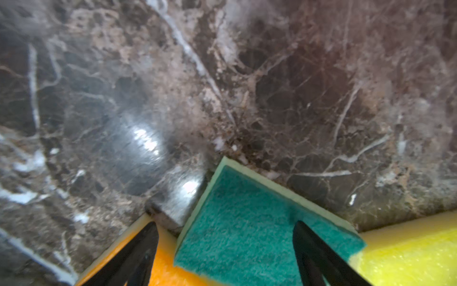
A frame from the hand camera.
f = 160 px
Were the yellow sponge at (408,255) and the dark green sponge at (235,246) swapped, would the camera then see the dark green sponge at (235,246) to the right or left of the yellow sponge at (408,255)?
Right.
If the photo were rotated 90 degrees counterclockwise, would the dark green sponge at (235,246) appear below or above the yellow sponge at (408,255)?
Below.
